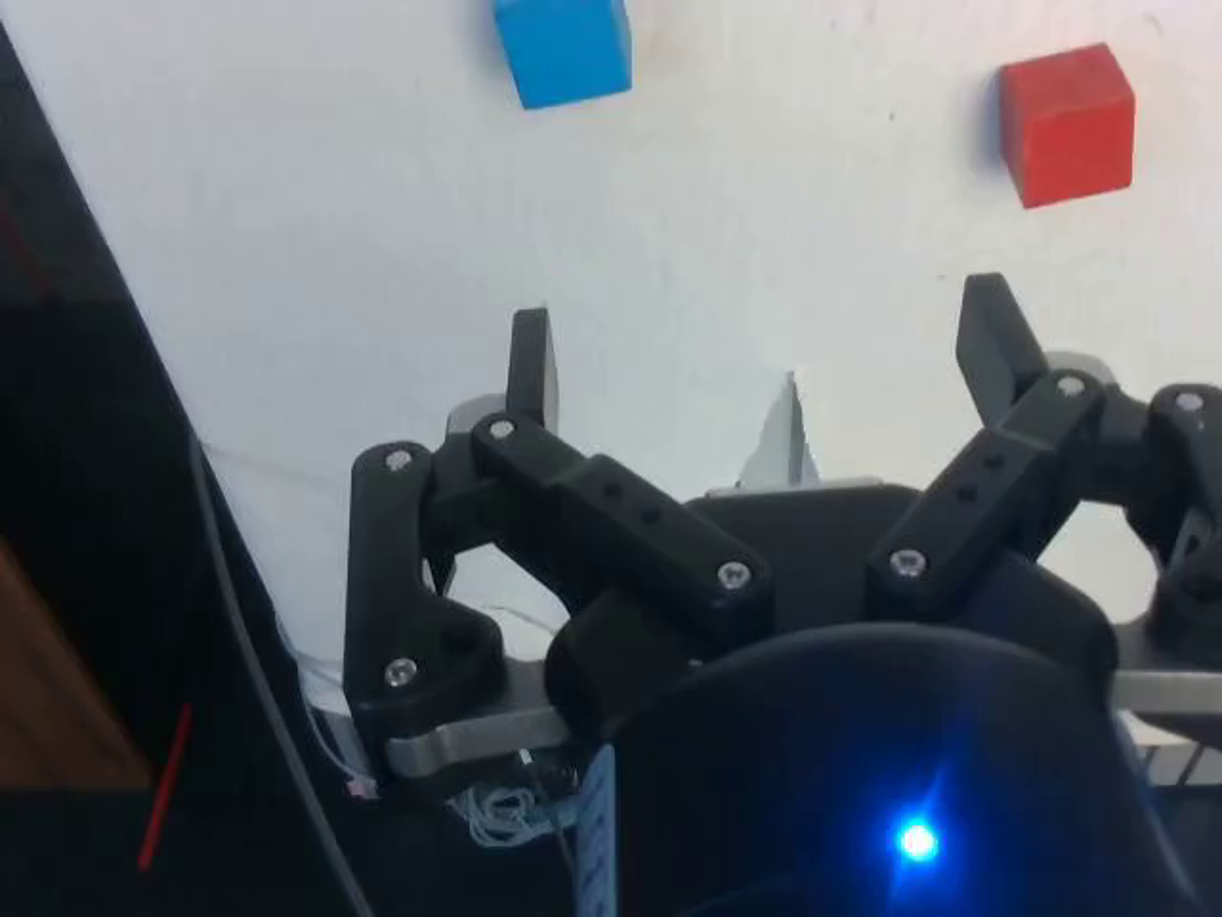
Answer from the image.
**Question:** Looking at the picture, what's the actual width of the red cube at <1066, 104>?
**Answer:** Approximately 61 mm.

